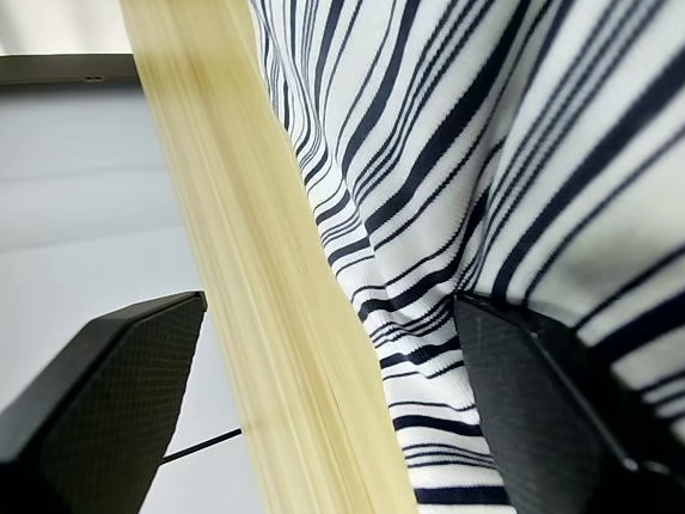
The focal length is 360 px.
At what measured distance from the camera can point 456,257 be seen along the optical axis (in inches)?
3.53

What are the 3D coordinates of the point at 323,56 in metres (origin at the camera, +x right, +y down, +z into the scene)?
(-0.006, -0.061, 0.115)

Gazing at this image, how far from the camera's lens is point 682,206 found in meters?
0.048

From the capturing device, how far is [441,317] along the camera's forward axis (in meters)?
0.099

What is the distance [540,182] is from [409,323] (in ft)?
0.184

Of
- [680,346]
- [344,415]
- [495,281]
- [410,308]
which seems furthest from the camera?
[344,415]

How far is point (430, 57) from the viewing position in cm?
8.0

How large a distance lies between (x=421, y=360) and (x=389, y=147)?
0.062m

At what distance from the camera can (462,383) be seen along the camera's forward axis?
0.098 metres

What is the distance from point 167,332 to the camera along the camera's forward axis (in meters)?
0.076

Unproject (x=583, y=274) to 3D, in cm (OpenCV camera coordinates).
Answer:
(4.0, 0.3, 6.1)

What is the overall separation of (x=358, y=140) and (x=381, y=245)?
0.103 feet

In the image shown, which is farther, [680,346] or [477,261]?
[477,261]

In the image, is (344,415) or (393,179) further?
(344,415)

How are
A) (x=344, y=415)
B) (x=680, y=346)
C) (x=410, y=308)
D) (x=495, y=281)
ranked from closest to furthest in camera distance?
(x=680, y=346) → (x=495, y=281) → (x=410, y=308) → (x=344, y=415)

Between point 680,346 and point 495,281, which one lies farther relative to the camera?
point 495,281

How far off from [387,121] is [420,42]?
1.9 cm

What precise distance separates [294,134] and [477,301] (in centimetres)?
11.4

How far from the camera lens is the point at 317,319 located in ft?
0.582

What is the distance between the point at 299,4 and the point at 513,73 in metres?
0.084

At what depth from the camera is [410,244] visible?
9.8 cm

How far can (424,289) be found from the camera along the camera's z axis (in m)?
0.099

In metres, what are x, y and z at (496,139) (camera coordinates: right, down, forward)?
(0.030, -0.023, 0.072)
